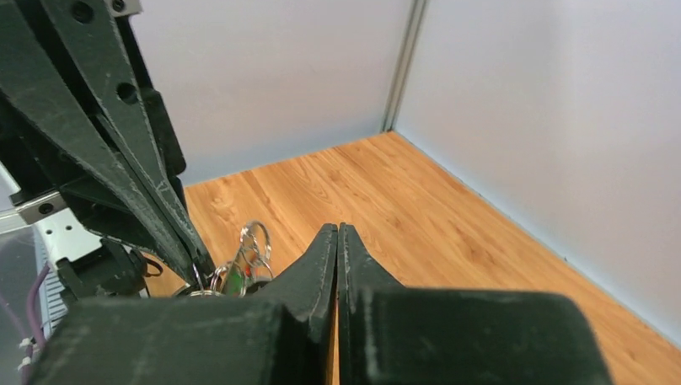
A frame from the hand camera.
Along the viewing direction, how far away is the spot at x=310, y=287 in inches? Leave out the unit. Answer: 3.2
What depth does the camera see the spot at x=267, y=50 at in inches? Leave out the unit. Answer: 28.7
Please report the distance between the lens and the spot at x=666, y=220. [inches] Leave out the unit. Answer: 23.5
please estimate depth for the spot at x=533, y=207
[inches] Leave out the unit. Answer: 30.7
Say the depth of the spot at x=502, y=302. [inches] Leave out the unit. Answer: 1.3
